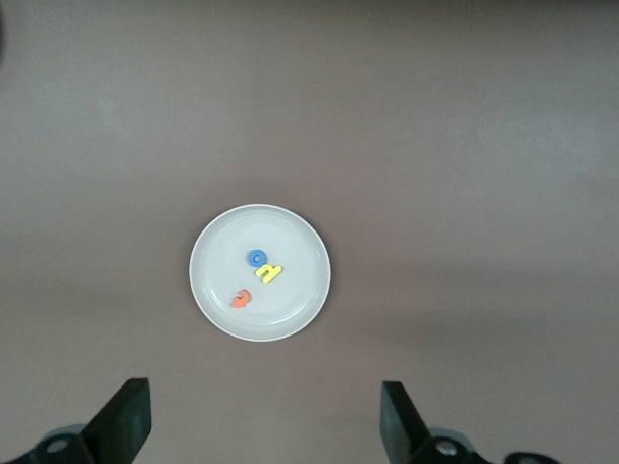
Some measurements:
How far from the tips of my gripper is the beige plate at x=298, y=302? Roughly is fine. Answer: approximately 414mm
